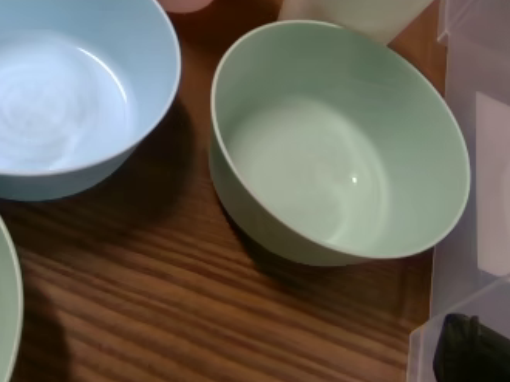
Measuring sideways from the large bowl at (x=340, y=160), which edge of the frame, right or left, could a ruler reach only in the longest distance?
Left
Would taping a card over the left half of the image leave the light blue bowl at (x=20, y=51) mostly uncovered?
No
